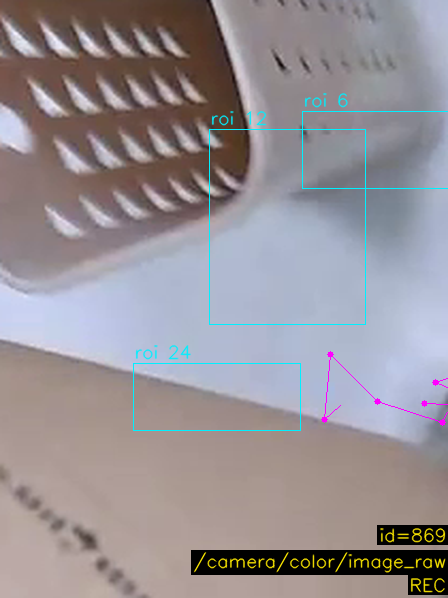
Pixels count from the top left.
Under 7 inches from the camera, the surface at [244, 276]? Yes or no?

No

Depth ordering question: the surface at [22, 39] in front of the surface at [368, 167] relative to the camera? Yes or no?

Yes

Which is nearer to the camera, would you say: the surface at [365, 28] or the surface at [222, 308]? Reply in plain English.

the surface at [365, 28]

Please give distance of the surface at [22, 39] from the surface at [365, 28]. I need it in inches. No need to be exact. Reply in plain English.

4 inches or so.

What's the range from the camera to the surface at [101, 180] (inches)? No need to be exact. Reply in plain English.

Depth: 11 inches.

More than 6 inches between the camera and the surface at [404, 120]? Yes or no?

Yes

